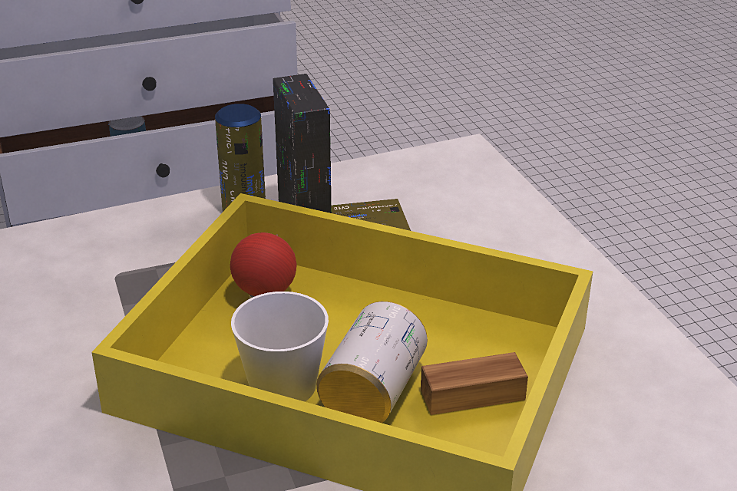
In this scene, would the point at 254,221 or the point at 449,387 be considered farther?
the point at 254,221

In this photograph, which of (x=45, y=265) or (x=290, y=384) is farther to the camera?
(x=45, y=265)

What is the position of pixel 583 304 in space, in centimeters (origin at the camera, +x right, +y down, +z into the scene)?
(21.6, 6.0, 113.4)

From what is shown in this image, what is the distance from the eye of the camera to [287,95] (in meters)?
1.221

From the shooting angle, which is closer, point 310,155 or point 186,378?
point 186,378

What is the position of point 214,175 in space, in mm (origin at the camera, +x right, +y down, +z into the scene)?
(-317, -145, 2326)

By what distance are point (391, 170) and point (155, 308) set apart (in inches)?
17.76

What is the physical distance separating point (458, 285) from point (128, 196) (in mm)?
1232

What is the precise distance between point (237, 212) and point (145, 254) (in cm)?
13.4

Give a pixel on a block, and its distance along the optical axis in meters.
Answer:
[473, 383], 1.065 meters

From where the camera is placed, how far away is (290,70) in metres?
2.315

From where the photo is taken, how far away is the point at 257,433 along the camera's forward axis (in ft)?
3.316

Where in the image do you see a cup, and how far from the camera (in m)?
[281,331], 1.115 m

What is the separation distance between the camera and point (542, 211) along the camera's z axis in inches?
54.33

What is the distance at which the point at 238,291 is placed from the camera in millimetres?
1237

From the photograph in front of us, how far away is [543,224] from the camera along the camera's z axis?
1.356 metres

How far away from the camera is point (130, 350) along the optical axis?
108.2cm

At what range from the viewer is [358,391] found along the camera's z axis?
3.380 ft

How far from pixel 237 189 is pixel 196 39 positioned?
0.959 meters
